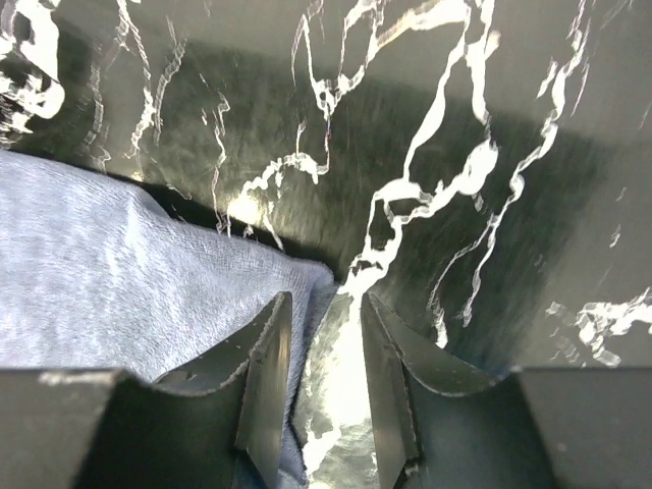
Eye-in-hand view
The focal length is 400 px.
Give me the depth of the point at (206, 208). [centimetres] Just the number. 19.9
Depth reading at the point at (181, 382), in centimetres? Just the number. 6.9
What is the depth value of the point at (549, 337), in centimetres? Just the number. 17.8
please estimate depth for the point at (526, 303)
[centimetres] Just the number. 17.8
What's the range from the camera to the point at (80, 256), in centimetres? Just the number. 21.8
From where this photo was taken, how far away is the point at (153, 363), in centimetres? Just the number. 22.0
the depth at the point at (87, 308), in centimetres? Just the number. 22.3
